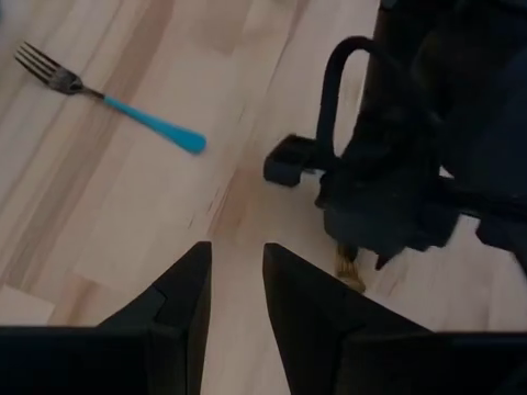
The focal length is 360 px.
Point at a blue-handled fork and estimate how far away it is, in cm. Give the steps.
Location: (60, 80)
Edge pixels: (17, 54), (200, 150)
Apparent size = sqrt((200 - 17)^2 + (150 - 54)^2) = 207 px
Actual size: about 18.2 cm
Depth = focal length * actual size / apparent size = 360 * 18.2 / 207 = 31.7 cm
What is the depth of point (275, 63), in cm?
36.0
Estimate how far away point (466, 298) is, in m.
0.337
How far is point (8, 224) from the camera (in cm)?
27.5
